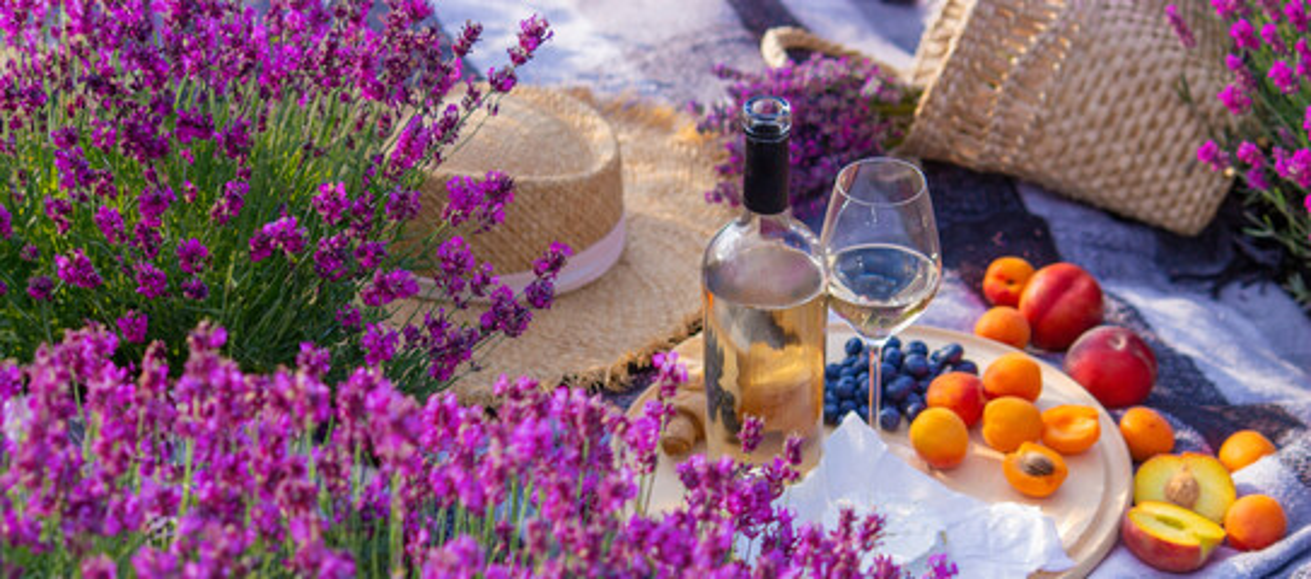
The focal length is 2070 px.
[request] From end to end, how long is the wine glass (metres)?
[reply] 0.20 meters.
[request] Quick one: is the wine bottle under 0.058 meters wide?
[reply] Nope.
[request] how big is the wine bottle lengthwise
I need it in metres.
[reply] 0.26 meters.
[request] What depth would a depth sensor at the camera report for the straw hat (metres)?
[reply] 1.90 meters.
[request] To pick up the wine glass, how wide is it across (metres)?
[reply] 0.09 meters.
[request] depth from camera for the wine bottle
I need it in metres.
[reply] 1.50 meters.
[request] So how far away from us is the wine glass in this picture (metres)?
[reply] 1.55 meters.
